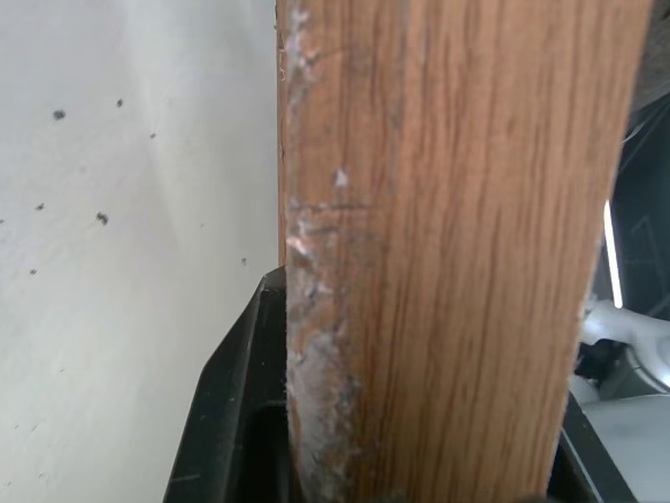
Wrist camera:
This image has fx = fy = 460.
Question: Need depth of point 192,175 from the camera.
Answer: 26.2 centimetres

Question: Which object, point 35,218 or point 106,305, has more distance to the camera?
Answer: Point 106,305

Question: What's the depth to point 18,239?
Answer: 16.2 centimetres

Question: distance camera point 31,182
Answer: 16.6 centimetres

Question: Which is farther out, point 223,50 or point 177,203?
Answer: Point 223,50

